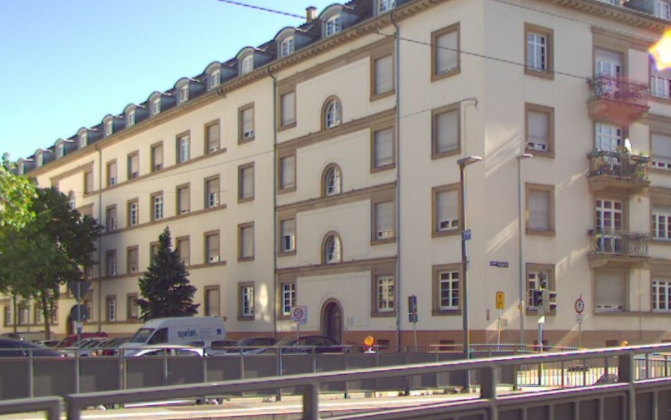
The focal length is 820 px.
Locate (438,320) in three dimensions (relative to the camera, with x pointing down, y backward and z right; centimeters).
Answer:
(440, -3379, 429)

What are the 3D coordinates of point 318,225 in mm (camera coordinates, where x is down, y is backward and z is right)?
(748, -40441, -837)

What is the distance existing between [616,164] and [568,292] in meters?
6.43

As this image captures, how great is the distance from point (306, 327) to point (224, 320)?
7643 millimetres

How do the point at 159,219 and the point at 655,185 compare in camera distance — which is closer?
the point at 655,185

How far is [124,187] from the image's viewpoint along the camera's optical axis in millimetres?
58024

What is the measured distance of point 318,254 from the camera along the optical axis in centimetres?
4032

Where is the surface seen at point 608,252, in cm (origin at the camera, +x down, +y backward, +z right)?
(178, -3562, 1177)

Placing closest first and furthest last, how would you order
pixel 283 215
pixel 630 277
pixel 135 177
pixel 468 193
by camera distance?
1. pixel 468 193
2. pixel 630 277
3. pixel 283 215
4. pixel 135 177

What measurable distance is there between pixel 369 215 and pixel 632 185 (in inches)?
459

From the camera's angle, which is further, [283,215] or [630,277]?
[283,215]

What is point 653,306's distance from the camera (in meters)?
37.2

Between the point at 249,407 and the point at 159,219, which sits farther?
the point at 159,219

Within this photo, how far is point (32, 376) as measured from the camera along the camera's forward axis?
40.9 feet

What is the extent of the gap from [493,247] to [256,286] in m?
15.8

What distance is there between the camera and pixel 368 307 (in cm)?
3708

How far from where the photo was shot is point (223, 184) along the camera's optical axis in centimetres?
4749

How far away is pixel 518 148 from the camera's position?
33846 millimetres

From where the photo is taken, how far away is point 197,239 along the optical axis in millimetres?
49888

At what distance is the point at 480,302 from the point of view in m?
32.2

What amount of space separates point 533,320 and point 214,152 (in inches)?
1013

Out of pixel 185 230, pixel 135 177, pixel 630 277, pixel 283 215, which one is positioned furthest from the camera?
pixel 135 177

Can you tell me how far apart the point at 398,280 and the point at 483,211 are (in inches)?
207
